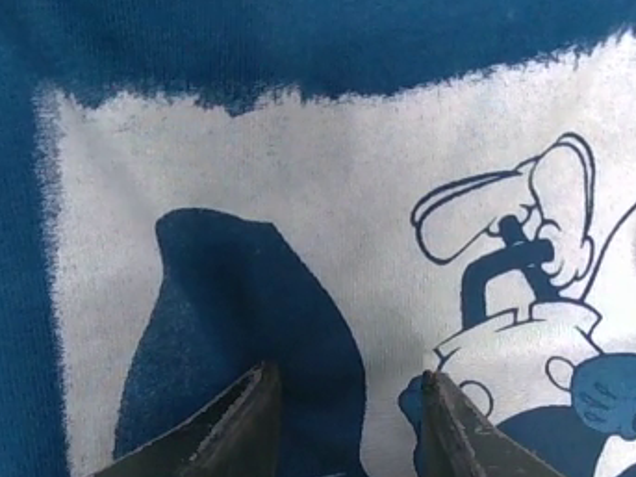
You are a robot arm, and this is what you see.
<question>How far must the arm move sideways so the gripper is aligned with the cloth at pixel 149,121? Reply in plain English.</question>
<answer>For the cloth at pixel 149,121: 3.5 cm to the left.</answer>
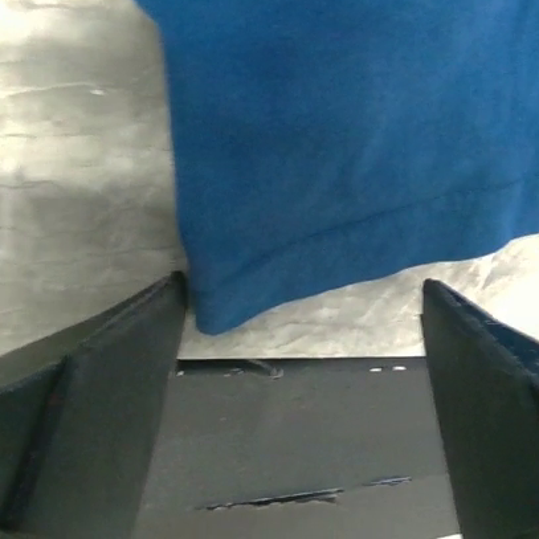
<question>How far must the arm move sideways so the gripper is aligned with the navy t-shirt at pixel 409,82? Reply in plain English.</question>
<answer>For the navy t-shirt at pixel 409,82: 3.0 cm to the right.</answer>
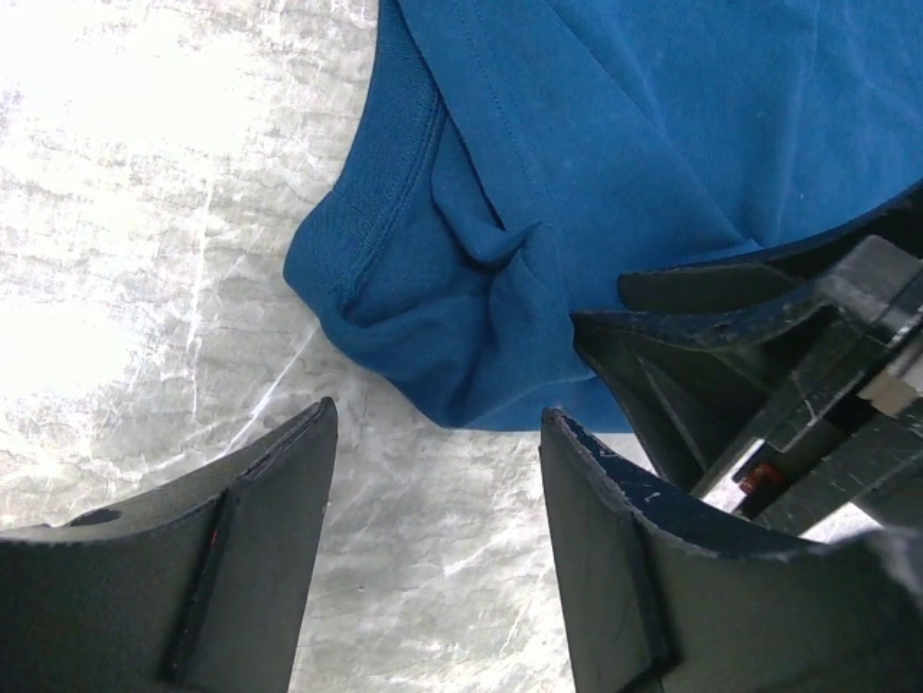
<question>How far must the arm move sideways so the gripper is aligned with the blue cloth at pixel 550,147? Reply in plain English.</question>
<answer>For the blue cloth at pixel 550,147: 3.9 cm to the right.</answer>
